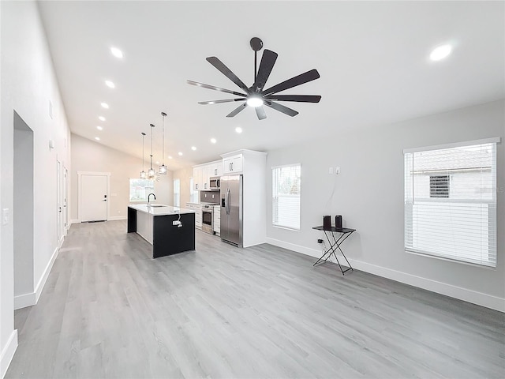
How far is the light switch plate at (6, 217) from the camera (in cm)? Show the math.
Edge pixels: (5, 208), (5, 225)
Physical size ≈ 13.6 cm
Size in pixels = 225 − 208 = 17 px
Focal length ≈ 220 px
Distance from the camera = focal length × physical size ÷ size in pixels = 220 × 13.6 ÷ 17 = 176.0 cm
